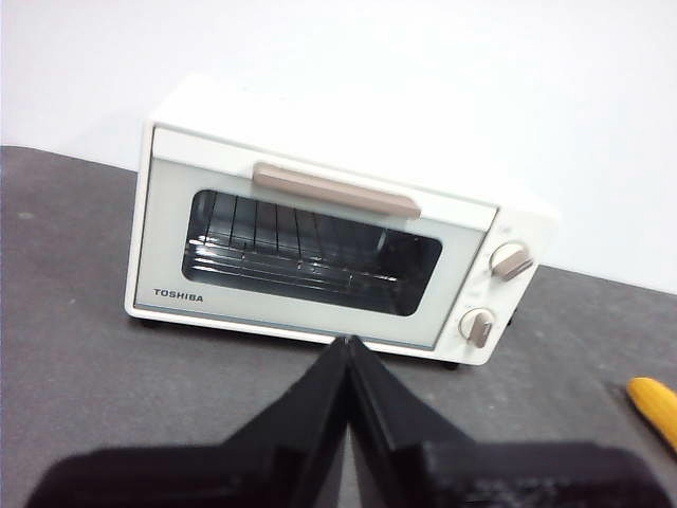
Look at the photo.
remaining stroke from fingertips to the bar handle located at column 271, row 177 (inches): 9.8
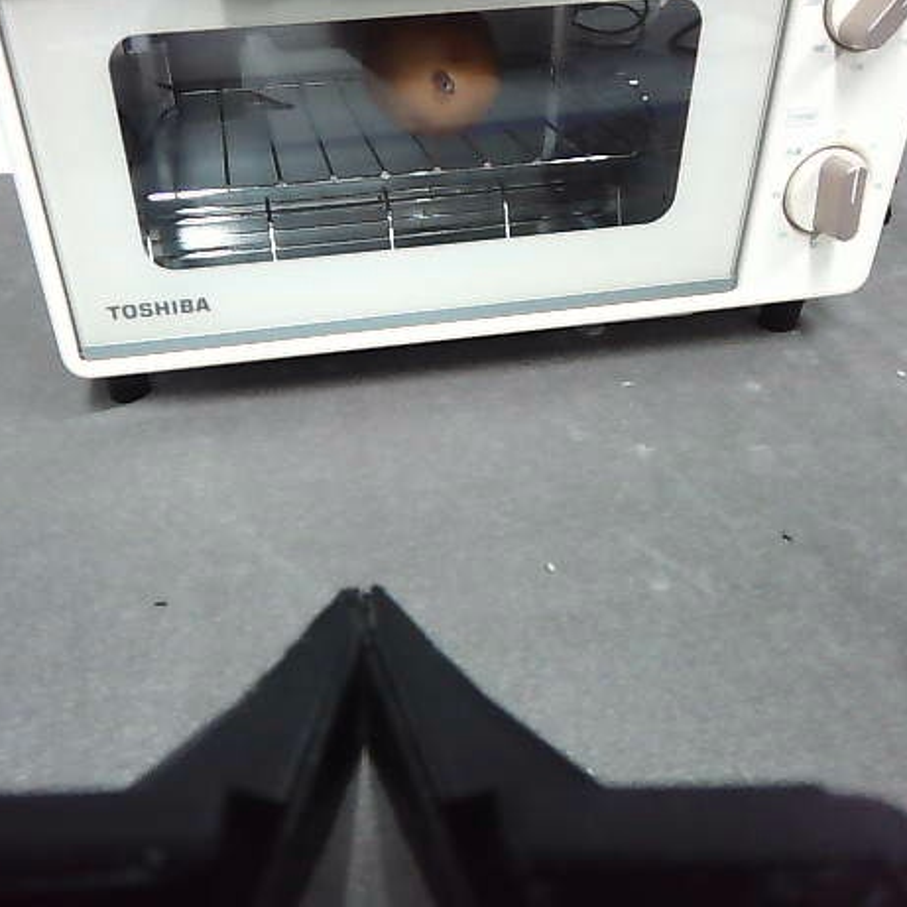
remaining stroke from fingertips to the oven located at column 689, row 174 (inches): 11.0
